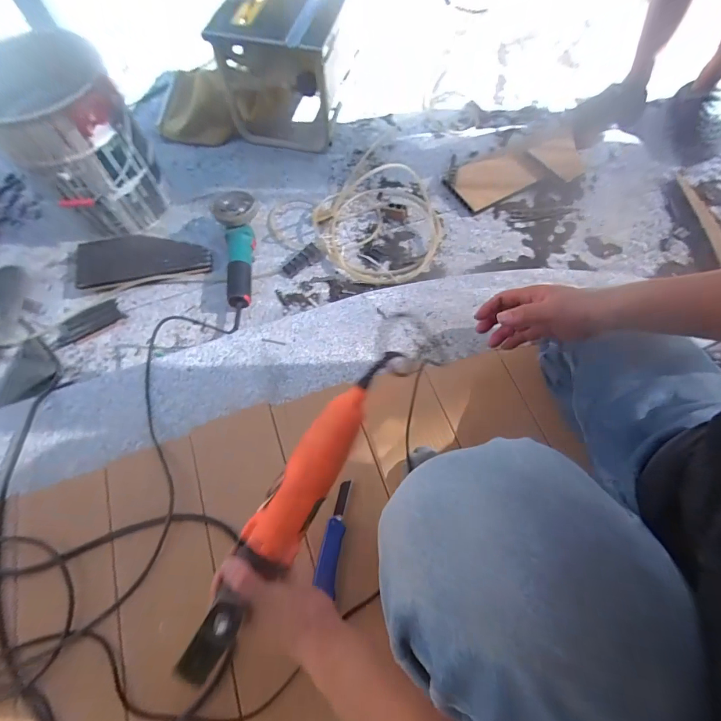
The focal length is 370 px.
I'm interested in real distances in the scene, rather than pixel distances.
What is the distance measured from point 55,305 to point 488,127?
135.8cm

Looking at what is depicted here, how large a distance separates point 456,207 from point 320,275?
42.8cm

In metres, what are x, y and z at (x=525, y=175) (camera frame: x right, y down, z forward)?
(0.471, -0.526, 1.057)

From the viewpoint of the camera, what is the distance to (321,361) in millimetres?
770

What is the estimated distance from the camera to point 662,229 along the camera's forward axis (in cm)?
99.5

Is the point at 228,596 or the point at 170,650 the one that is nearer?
the point at 228,596

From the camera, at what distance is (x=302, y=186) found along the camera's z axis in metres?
1.070

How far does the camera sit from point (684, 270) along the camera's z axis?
0.932 meters

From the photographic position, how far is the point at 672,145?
1.113 metres

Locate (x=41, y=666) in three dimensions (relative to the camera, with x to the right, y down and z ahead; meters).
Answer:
(-0.468, 0.449, 0.544)

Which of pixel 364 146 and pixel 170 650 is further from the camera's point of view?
pixel 364 146

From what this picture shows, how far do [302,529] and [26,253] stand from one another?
1125 millimetres

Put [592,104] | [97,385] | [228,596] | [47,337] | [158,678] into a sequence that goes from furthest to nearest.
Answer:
1. [592,104]
2. [47,337]
3. [97,385]
4. [158,678]
5. [228,596]

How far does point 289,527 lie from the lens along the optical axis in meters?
0.405

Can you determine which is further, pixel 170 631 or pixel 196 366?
pixel 196 366

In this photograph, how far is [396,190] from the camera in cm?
106.2

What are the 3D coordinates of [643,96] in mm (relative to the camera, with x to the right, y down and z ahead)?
(866, -808, 1137)

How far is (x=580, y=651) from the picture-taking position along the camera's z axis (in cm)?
15.0

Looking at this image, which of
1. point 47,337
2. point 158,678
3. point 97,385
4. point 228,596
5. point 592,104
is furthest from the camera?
point 592,104

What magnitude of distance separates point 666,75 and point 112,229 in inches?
65.60

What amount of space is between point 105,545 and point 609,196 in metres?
1.455

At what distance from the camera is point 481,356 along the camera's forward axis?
29.69 inches

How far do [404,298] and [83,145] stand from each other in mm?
763
